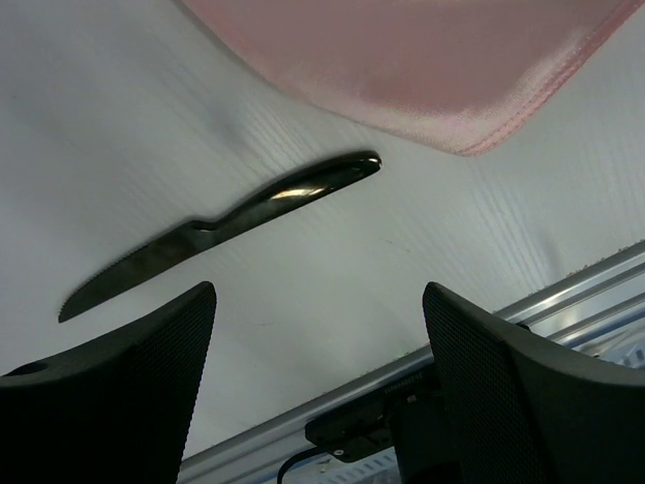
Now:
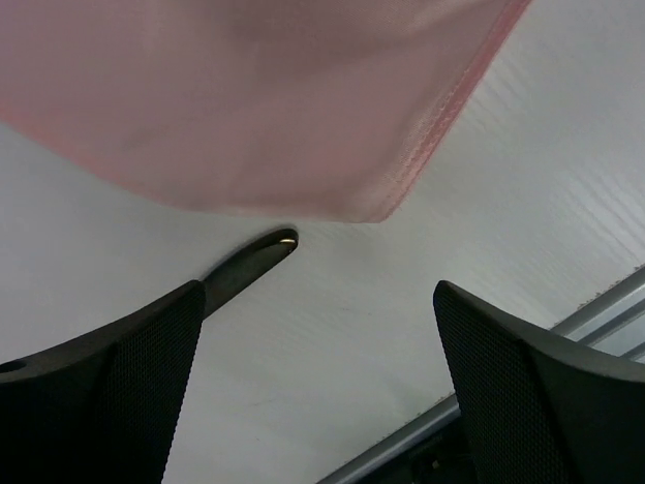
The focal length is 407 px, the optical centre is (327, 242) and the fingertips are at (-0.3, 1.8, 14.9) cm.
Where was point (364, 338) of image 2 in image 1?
[392, 274]
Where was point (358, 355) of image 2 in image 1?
[379, 290]
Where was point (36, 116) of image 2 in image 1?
out of view
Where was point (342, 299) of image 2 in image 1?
[393, 230]
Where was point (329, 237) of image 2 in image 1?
[412, 164]
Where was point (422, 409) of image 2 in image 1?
[411, 349]
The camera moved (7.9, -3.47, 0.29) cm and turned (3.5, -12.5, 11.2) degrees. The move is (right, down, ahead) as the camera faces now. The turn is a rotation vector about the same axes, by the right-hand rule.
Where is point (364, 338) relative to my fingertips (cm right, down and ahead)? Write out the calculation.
Match in image 1: (392, 274)
Lens distortion: small
Without the rotation = (392, 274) rotated by (-3.5, 12.5, -11.2) degrees = (496, 279)
Parallax in x = 496 − 364 = 132 px
Pixels from centre = 496 − 327 = 169 px
Depth = (focal length × move right − pixels from centre × move ahead) / parallax = (407 × 7.9 − 169 × 0.29) / 132 = (3215.3 − 49.01) / 132 = 3166.29 / 132 = 24.0 cm
Right of the camera = (x − centre x) × depth / focal length = (364 − 327) × 24.0 / 407 = 2.2 cm
Down from the camera = (y − centre y) × depth / focal length = (338 − 242) × 24.0 / 407 = 5.7 cm
Offset = (right, down, depth) − fingertips = (2.2, 5.7, 24.0) − (-0.3, 1.8, 14.9) = (2.5, 3.9, 9.1) cm
Between the fingers? no
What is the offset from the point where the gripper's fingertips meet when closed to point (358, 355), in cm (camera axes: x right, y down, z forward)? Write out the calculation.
Match in image 1: (379, 290)
Lens distortion: small
Without the rotation = (379, 290) rotated by (-3.5, 12.5, -11.2) degrees = (485, 298)
Parallax in x = 485 − 358 = 127 px
Pixels from centre = 485 − 327 = 158 px
Depth = (focal length × move right − pixels from centre × move ahead) / parallax = (407 × 7.9 − 158 × 0.29) / 127 = (3215.3 − 45.82) / 127 = 3169.48 / 127 = 25.0 cm
Right of the camera = (x − centre x) × depth / focal length = (358 − 327) × 25.0 / 407 = 1.9 cm
Down from the camera = (y − centre y) × depth / focal length = (355 − 242) × 25.0 / 407 = 6.9 cm
Offset = (right, down, depth) − fingertips = (1.9, 6.9, 25.0) − (-0.3, 1.8, 14.9) = (2.2, 5.1, 10.1) cm
Between the fingers? no
